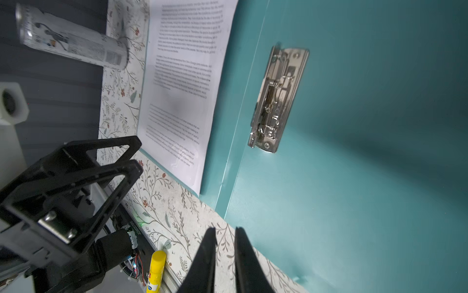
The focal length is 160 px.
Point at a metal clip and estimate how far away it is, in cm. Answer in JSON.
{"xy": [286, 61], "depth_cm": 16.3}
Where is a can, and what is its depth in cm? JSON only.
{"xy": [49, 34], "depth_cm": 25.6}
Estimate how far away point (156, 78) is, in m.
0.297
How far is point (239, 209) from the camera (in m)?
0.207
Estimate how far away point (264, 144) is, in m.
0.181
